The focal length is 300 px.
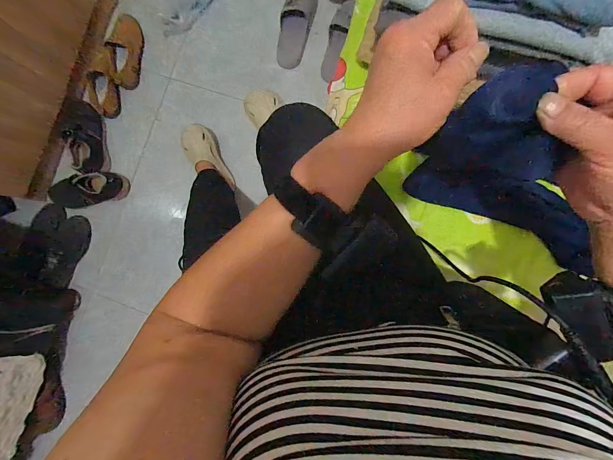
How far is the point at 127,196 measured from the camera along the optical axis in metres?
1.046

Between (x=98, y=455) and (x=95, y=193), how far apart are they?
1.082 meters

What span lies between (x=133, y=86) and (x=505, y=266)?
122.5 cm

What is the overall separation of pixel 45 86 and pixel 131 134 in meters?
0.249

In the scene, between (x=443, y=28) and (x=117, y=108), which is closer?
(x=443, y=28)

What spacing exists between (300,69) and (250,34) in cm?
24.4

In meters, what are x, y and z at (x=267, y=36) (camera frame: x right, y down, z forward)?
(-0.151, -0.738, 1.156)

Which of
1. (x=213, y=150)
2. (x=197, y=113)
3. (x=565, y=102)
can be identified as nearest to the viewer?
(x=565, y=102)

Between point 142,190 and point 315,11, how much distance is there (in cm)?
85.9

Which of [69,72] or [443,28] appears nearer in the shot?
[443,28]

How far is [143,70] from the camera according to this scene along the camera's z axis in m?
1.066

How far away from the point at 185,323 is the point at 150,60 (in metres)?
1.171

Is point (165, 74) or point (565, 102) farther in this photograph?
point (165, 74)

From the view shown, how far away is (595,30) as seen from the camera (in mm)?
310

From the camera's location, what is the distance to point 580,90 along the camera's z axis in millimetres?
198

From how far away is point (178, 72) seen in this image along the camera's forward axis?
3.589ft

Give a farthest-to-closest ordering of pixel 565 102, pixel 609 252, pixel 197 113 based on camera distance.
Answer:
pixel 197 113 → pixel 609 252 → pixel 565 102

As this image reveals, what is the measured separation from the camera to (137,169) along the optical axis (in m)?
1.062

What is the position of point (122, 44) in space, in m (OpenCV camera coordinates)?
(-0.630, -0.636, 1.037)

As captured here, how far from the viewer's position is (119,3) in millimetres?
1030

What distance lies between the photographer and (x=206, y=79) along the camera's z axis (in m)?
1.140

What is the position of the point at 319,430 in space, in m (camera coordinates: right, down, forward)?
(0.007, 0.106, 0.160)

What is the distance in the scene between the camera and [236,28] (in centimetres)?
112.5
